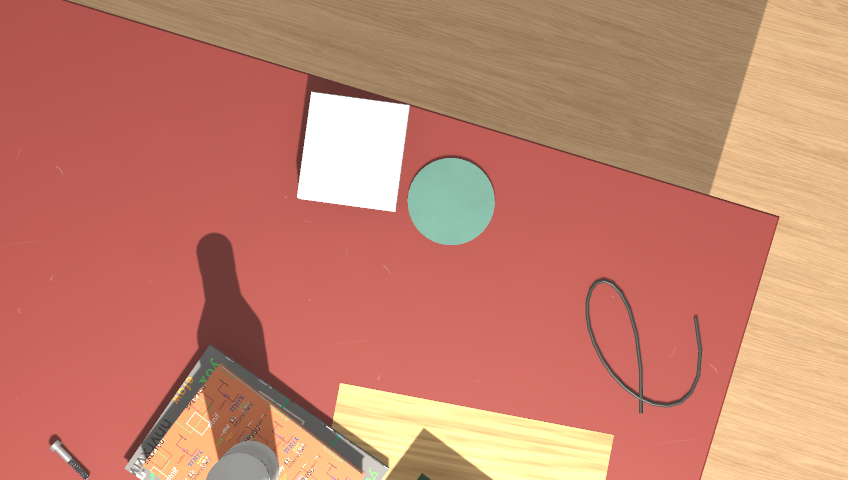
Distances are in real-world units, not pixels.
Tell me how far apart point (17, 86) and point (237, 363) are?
1.219ft

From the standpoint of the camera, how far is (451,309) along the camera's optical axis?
182.6 cm

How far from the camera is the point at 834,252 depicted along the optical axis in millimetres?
2735

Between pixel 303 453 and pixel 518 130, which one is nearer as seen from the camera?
pixel 303 453

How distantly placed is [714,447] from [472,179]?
1066mm

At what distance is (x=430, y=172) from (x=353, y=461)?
0.312 m

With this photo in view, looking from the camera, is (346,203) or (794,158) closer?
(346,203)

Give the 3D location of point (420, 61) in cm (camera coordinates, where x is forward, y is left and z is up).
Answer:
(273.5, 0.5, 28.1)

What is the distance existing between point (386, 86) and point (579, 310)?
0.986 m

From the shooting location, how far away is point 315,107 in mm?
1783

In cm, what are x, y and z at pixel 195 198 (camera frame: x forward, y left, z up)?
(182.6, 24.0, 4.4)

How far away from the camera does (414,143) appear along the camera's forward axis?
182.8 cm

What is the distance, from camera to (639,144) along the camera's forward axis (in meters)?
2.735

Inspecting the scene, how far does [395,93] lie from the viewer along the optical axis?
273.4cm

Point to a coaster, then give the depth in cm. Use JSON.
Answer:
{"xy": [451, 201], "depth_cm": 182.3}

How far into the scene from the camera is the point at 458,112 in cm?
273.4

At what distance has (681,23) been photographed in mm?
2738
